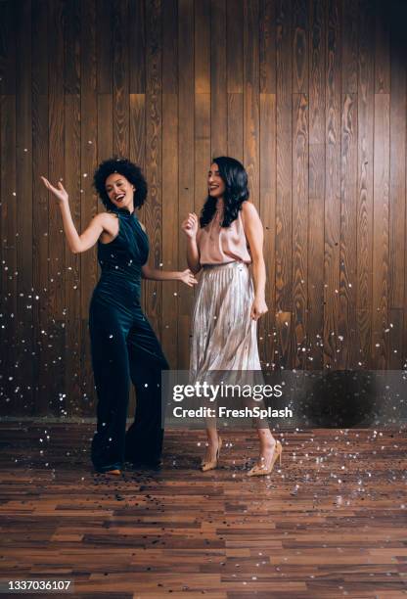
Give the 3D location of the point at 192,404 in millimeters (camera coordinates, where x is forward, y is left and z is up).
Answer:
(4352, 65, -611)

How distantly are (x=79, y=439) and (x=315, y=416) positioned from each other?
1360mm

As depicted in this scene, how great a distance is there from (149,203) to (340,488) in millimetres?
2015

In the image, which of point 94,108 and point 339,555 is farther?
point 94,108

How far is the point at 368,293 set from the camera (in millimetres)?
4352

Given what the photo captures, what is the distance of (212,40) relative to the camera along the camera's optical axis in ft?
14.1

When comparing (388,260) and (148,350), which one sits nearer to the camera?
(148,350)

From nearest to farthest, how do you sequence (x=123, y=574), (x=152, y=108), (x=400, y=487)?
(x=123, y=574), (x=400, y=487), (x=152, y=108)

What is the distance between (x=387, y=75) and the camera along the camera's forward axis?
4.30 meters

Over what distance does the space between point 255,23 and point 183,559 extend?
121 inches

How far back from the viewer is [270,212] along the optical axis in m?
4.32

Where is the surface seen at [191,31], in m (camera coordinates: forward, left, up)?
(4.29, 0.07, 1.53)

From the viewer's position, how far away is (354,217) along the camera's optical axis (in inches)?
170

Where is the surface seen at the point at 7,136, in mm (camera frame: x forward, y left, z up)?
(4332, 1134, 941)

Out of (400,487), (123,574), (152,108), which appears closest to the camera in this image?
(123,574)

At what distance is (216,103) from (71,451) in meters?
2.10

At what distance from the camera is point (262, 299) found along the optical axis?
3285mm

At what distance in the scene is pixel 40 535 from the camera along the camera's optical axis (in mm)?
2553

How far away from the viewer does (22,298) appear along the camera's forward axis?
14.3ft

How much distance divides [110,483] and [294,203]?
198cm

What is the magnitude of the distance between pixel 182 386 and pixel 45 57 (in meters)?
2.06

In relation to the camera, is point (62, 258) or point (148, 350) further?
point (62, 258)

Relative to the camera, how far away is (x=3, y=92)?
433 centimetres
